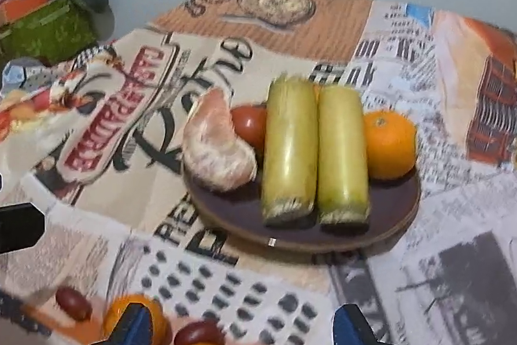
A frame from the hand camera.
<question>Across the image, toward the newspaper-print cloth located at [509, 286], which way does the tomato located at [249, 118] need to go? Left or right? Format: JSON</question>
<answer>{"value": "right"}</answer>
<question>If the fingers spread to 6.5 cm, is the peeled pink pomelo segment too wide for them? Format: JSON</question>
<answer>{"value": false}</answer>
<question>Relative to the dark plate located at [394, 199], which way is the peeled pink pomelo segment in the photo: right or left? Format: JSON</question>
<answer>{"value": "left"}</answer>
